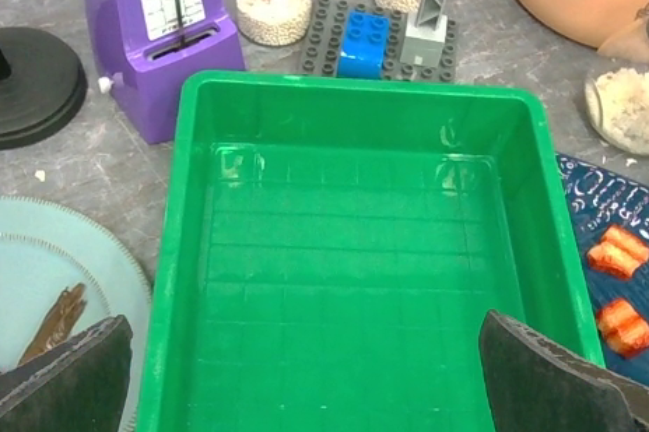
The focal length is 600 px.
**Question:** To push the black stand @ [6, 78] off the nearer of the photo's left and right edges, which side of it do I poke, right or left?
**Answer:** Right.

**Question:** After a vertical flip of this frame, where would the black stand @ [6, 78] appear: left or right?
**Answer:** Left.

